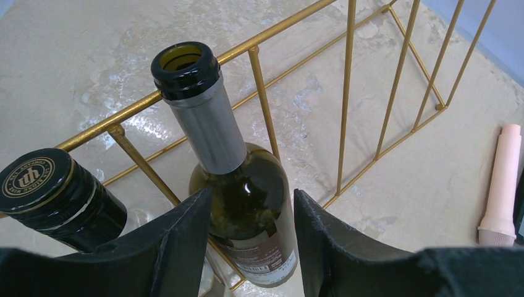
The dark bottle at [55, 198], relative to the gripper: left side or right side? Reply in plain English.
The lateral correction needed for the dark bottle at [55, 198] is to the left.
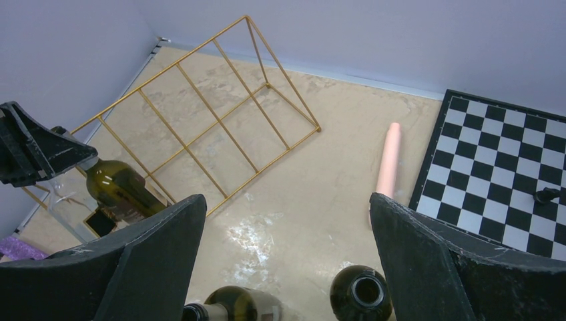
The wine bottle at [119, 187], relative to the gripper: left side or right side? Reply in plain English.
The lateral correction needed for the wine bottle at [119, 187] is to the left.
